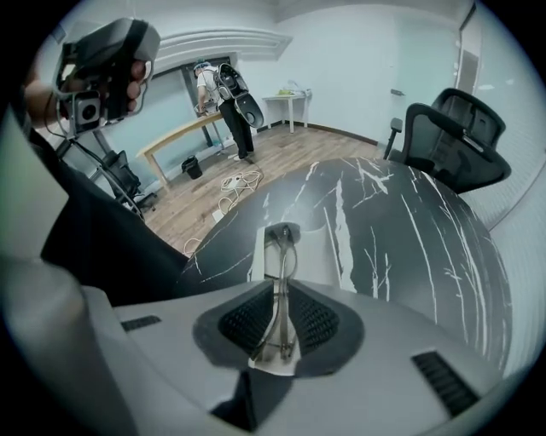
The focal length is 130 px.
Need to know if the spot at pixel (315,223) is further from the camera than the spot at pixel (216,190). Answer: no
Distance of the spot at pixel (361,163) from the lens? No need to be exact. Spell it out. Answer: twenty-eight centimetres
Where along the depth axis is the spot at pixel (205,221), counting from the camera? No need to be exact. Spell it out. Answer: one hundred fifteen centimetres
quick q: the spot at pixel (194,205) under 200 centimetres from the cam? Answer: yes
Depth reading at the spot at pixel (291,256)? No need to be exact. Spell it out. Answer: sixteen centimetres
